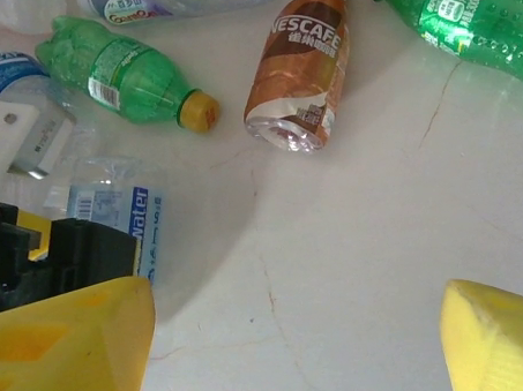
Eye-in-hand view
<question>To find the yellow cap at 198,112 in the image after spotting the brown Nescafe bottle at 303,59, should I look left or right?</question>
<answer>left</answer>
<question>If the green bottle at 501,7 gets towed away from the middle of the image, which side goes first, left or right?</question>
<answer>right</answer>
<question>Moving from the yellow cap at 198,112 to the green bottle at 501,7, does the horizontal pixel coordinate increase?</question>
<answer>yes</answer>
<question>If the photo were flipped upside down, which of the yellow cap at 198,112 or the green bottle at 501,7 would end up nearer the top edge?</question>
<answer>the yellow cap</answer>
